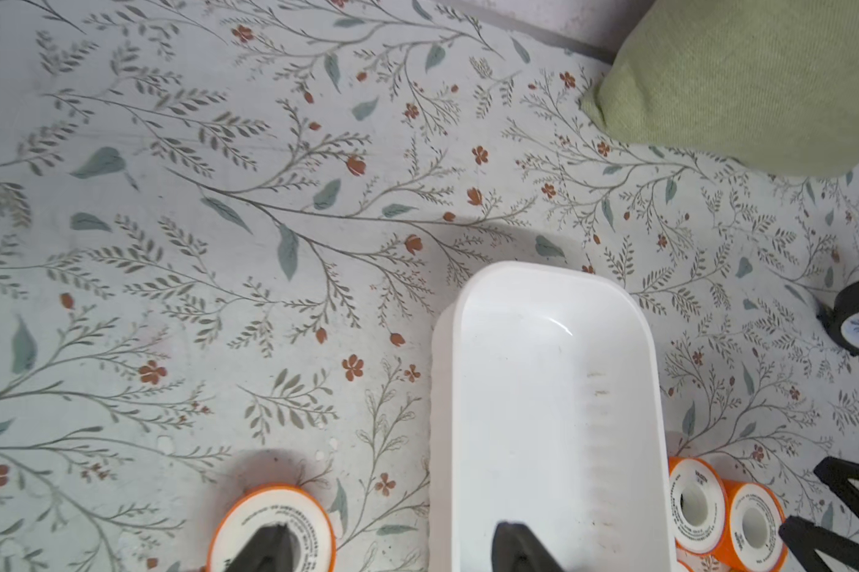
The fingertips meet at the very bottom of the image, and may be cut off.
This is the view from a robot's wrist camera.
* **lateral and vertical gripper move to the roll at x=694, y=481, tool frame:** right: 9.5 inches; down: 7.1 inches
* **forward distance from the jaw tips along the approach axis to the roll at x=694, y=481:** 7.1 inches
